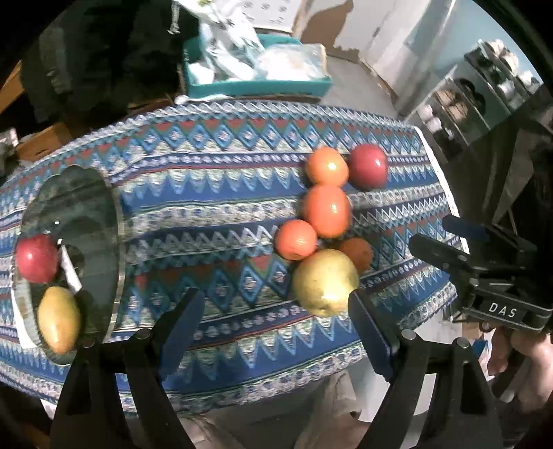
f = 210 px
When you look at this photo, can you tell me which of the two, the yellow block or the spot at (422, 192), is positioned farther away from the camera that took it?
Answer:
not in this picture
Can you measure the spot at (311, 280) to the spot at (237, 270) (centimetres)? Roughly is fine. Just the number.
Answer:
8
Find the loose pear. Give the pixel, then the depth in centimetres.
Answer:
(325, 282), 19 cm
Find the depth of the spot at (372, 149). In centimetres, please. Roughly is fine. Just the number.
Answer:
27
